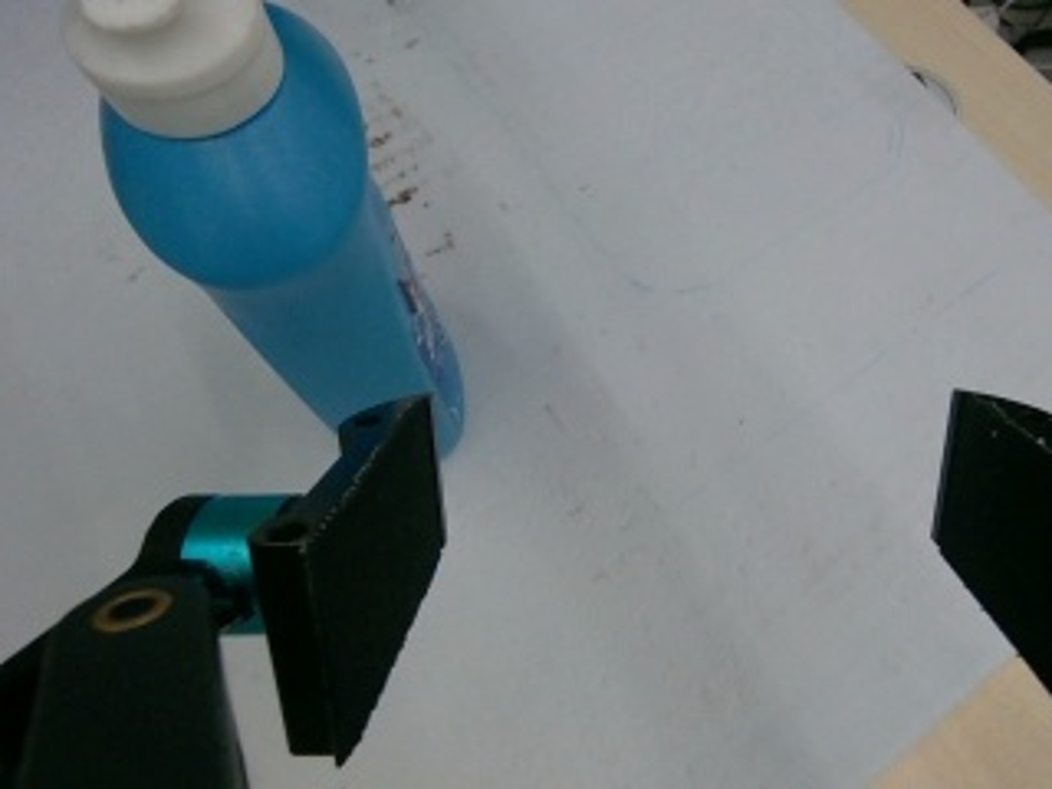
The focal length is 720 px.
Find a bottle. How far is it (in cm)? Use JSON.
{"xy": [235, 149], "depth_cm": 13.0}
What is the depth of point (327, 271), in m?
0.151
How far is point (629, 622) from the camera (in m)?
0.267
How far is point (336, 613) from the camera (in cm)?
7.1
